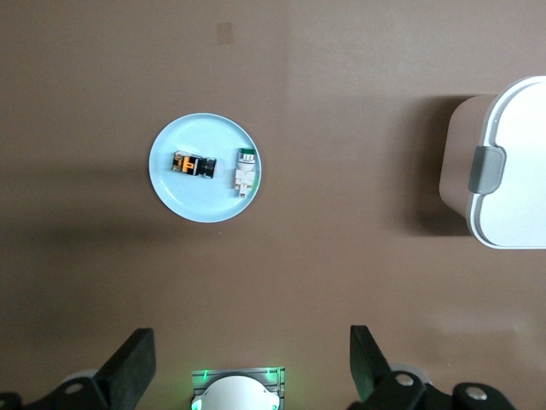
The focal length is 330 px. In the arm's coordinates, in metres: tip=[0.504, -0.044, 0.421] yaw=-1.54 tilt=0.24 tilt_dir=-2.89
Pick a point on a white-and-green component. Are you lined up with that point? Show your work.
White-and-green component: pixel (244, 170)
Spot straight below the gripper: (256, 168)
Gap right in the image ≈ -0.019 m
Gap up in the image ≈ 0.001 m
Image right, in the arm's axes = (cos(yaw), sin(yaw)) = (cos(-1.54), sin(-1.54)) = (0.031, -1.000)
Image up, in the arm's axes = (-sin(yaw), cos(yaw)) = (1.000, 0.031)
Move = gap right × image right + gap up × image up = -0.019 × (0.031, -1.000) + 0.001 × (1.000, 0.031) = (0.000, 0.019) m
Goal = tip + move = (0.504, -0.044) + (0.000, 0.019) = (0.504, -0.025) m
Distance to move = √(0.000² + 0.019²) = 0.019 m
Lined up (within 0.02 m)? 0.019 < 0.02, so yes
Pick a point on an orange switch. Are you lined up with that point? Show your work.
Orange switch: pixel (189, 165)
Spot straight below the gripper: (256, 168)
Gap right in the image ≈ -0.107 m
Gap up in the image ≈ 0.012 m
Image right, in the arm's axes = (cos(yaw), sin(yaw)) = (cos(-1.54), sin(-1.54)) = (0.031, -1.000)
Image up, in the arm's axes = (-sin(yaw), cos(yaw)) = (1.000, 0.031)
Move = gap right × image right + gap up × image up = -0.107 × (0.031, -1.000) + 0.012 × (1.000, 0.031) = (0.009, 0.107) m
Goal = tip + move = (0.504, -0.044) + (0.009, 0.107) = (0.513, 0.063) m
Distance to move = √(0.009² + 0.107²) = 0.107 m
Lined up (within 0.02 m)? 0.107 ≥ 0.02, so no
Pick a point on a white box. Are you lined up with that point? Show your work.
White box: pixel (502, 170)
Spot straight below the gripper: (256, 168)
Gap right in the image ≈ 0.336 m
Gap up in the image ≈ 0.013 m
Image right, in the arm's axes = (cos(yaw), sin(yaw)) = (cos(-1.54), sin(-1.54)) = (0.031, -1.000)
Image up, in the arm's axes = (-sin(yaw), cos(yaw)) = (1.000, 0.031)
Move = gap right × image right + gap up × image up = 0.336 × (0.031, -1.000) + 0.013 × (1.000, 0.031) = (0.023, -0.336) m
Goal = tip + move = (0.504, -0.044) + (0.023, -0.336) = (0.527, -0.380) m
Distance to move = √(0.023² + (-0.336)²) = 0.337 m
Lined up (within 0.02 m)? 0.337 ≥ 0.02, so no
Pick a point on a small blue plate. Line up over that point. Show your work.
Small blue plate: pixel (192, 197)
Spot straight below the gripper: (256, 168)
Gap right in the image ≈ -0.114 m
Gap up in the image ≈ -0.050 m
Image right, in the arm's axes = (cos(yaw), sin(yaw)) = (cos(-1.54), sin(-1.54)) = (0.031, -1.000)
Image up, in the arm's axes = (-sin(yaw), cos(yaw)) = (1.000, 0.031)
Move = gap right × image right + gap up × image up = -0.114 × (0.031, -1.000) + (-0.050) × (1.000, 0.031) = (-0.054, 0.112) m
Goal = tip + move = (0.504, -0.044) + (-0.054, 0.112) = (0.450, 0.068) m
Distance to move = √((-0.054)² + 0.112²) = 0.124 m
Lined up before moving (within 0.02 m)? 0.124 ≥ 0.02, so no
